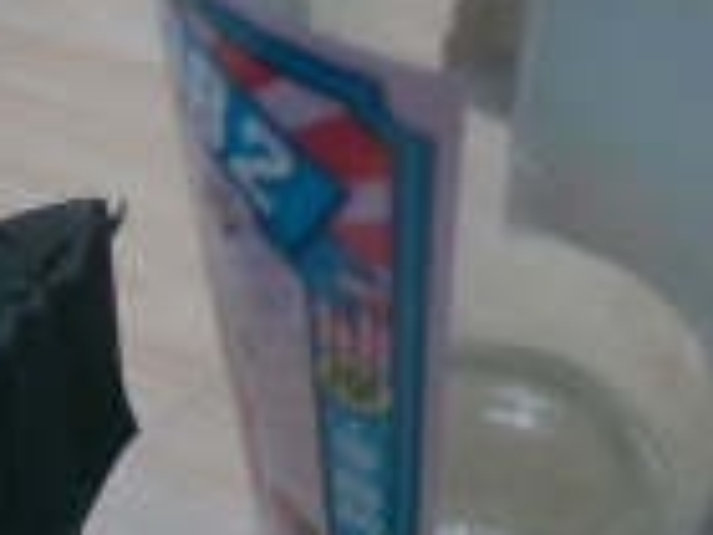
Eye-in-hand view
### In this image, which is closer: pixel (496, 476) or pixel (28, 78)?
Pixel (496, 476).

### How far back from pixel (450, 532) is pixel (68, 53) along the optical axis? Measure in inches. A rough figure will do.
~5 inches.

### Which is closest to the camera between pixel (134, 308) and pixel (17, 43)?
Pixel (134, 308).

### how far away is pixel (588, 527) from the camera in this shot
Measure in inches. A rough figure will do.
~4 inches.

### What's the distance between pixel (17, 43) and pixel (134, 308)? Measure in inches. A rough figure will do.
~3 inches.

